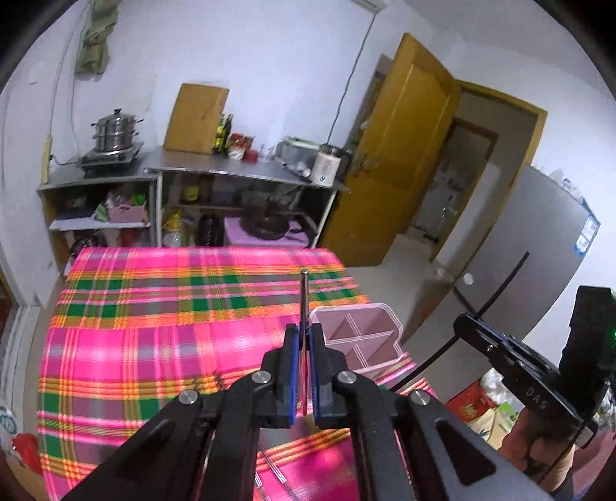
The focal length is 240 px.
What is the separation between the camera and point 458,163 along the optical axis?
9.251 ft

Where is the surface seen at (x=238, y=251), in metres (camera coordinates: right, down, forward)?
(-0.181, -0.050, 0.624)

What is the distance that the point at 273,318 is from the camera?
0.48m

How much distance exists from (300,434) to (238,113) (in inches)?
64.01

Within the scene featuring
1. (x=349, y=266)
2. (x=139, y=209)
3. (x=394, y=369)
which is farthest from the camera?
(x=349, y=266)

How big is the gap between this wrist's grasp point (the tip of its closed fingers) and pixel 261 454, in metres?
0.27

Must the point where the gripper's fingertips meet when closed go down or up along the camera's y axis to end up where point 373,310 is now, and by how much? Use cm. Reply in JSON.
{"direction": "down", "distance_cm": 3.6}

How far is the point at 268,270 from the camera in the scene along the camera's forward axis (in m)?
0.60

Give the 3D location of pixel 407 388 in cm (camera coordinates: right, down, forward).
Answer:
(21.6, 25.2, 42.1)

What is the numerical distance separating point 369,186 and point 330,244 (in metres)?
0.53

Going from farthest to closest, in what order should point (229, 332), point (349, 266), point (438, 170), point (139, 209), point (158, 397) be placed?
point (438, 170)
point (349, 266)
point (139, 209)
point (229, 332)
point (158, 397)

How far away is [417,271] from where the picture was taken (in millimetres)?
2548

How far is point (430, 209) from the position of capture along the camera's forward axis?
11.298ft

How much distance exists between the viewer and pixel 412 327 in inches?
67.84

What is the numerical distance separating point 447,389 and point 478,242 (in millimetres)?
2067

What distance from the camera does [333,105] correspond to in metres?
1.42

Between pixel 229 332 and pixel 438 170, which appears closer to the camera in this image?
pixel 229 332

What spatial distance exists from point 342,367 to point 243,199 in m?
1.58

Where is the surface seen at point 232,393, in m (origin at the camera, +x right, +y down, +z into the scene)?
(-0.024, 0.041, 0.068)

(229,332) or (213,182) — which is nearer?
(229,332)

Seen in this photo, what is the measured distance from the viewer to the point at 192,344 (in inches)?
14.42

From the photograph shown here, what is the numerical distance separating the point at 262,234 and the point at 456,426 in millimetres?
1423

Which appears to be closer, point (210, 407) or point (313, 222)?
point (210, 407)

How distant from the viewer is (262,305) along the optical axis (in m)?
0.50

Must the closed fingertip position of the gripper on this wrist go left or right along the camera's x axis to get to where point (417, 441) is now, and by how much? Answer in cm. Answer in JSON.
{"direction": "right", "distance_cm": 3.4}

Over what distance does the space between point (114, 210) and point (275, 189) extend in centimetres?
106.1

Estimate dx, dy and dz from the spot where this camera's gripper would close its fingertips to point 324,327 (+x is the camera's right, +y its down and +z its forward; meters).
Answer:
(0.031, 0.059, 0.241)
